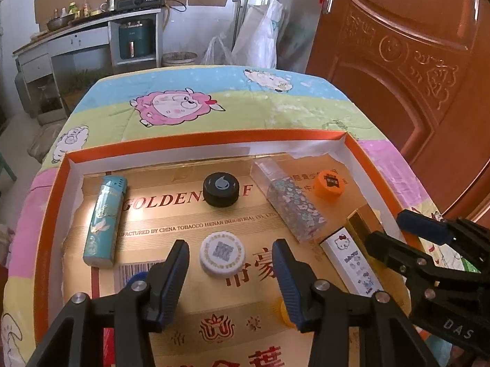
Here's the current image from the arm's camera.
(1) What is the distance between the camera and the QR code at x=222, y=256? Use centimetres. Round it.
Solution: Its depth is about 13 centimetres.
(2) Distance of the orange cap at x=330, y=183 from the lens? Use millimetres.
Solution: Around 183 millimetres.
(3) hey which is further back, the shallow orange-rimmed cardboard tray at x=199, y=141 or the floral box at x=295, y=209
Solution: The shallow orange-rimmed cardboard tray is the farther one.
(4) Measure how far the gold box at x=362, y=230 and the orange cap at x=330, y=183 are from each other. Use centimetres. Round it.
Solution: That's roughly 5 centimetres.
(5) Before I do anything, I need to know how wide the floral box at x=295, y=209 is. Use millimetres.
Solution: About 26 millimetres across.
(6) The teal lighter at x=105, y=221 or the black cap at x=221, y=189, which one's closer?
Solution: Closer: the teal lighter
